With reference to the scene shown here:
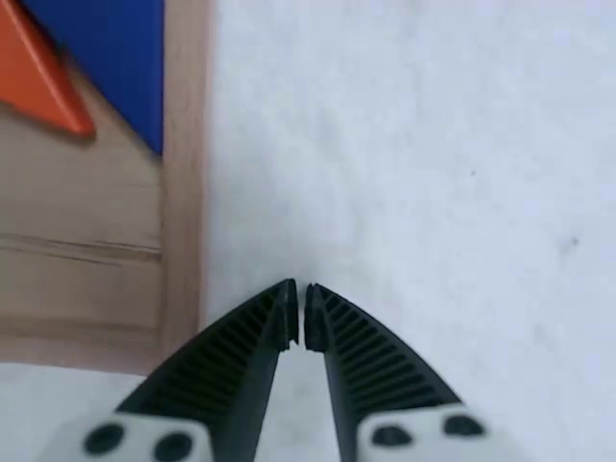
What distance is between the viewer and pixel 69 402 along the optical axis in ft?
0.469

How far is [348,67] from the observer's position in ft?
0.354

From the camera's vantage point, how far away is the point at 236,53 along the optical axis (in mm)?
104

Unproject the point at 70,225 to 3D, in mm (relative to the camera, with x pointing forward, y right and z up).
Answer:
(118, -67, 2)

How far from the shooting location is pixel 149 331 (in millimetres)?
127

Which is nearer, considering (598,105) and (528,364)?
(598,105)

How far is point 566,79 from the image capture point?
107mm

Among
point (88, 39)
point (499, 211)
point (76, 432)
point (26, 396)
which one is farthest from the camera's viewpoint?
point (26, 396)

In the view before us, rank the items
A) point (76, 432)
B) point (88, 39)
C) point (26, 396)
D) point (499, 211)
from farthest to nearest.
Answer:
point (26, 396), point (499, 211), point (88, 39), point (76, 432)

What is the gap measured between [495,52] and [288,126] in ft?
0.176

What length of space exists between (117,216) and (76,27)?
4.6 centimetres

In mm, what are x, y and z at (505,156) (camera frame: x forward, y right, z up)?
(114, 49, 20)

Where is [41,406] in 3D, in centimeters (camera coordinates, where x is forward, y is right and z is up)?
(14.3, -9.1, -5.8)

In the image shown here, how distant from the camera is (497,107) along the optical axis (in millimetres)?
110

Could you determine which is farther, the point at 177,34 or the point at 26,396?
the point at 26,396

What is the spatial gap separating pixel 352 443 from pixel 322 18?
0.093 metres

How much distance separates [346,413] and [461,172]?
6.9 centimetres

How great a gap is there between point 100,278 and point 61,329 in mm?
23

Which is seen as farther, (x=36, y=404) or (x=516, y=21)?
(x=36, y=404)

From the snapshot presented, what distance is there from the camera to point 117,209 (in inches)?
4.54

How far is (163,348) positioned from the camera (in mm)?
128

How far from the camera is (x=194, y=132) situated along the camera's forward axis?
10.6cm

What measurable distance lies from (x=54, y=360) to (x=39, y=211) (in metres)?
0.047
